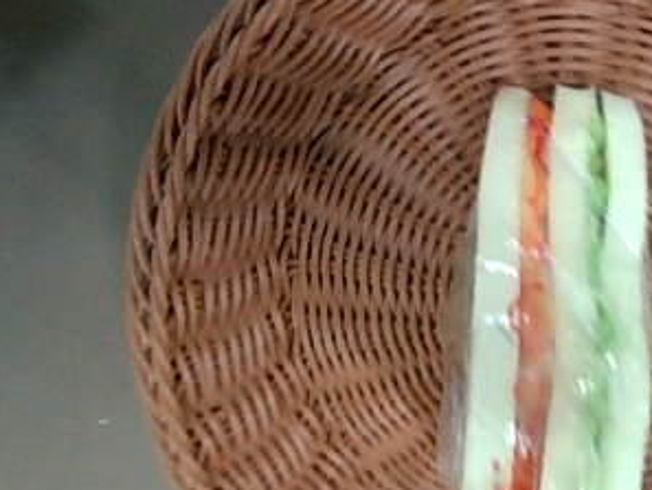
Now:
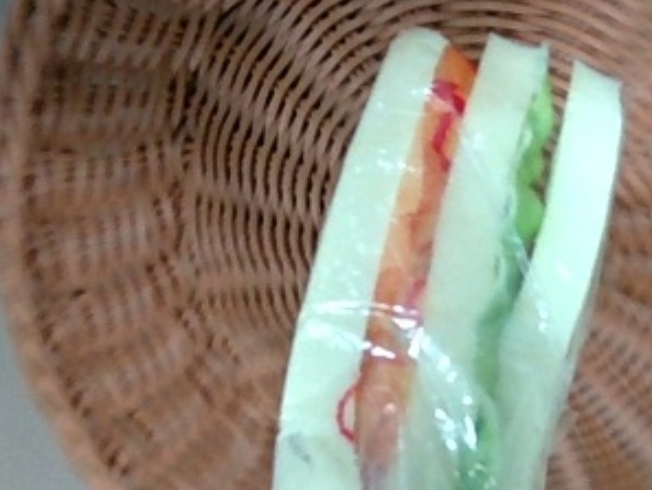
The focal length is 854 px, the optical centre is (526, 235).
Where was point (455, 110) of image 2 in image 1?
moved
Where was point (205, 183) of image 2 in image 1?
[311, 292]
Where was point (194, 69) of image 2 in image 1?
[291, 192]
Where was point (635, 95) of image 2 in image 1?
out of view
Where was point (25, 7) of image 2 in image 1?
[160, 160]
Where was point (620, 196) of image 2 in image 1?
out of view
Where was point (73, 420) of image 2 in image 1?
out of view
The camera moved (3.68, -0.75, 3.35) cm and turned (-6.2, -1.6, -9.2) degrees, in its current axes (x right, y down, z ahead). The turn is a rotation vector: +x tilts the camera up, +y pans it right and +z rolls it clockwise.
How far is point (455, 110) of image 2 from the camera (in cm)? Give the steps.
Same point in image 1: it moved, so can't triangulate
Depth by eye ≈ 14.4 cm
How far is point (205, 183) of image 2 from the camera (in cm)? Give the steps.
Same point in image 1: (311, 292)
Lens distortion: small
Corrected for the turn = (311, 292) rotated by (6.2, 1.6, 9.2) degrees = (337, 167)
Shift in x = 337 − 205 = 132 px
Pixels from centre = 337 − 526 = -189 px
Depth = (focal length × move right − pixels from centre × move ahead) ÷ shift = (854 × 3.68 − (-189) × 3.35) ÷ 132 = (3142.72 − (-633.15)) ÷ 132 = 3775.87 ÷ 132 = 28.6 cm
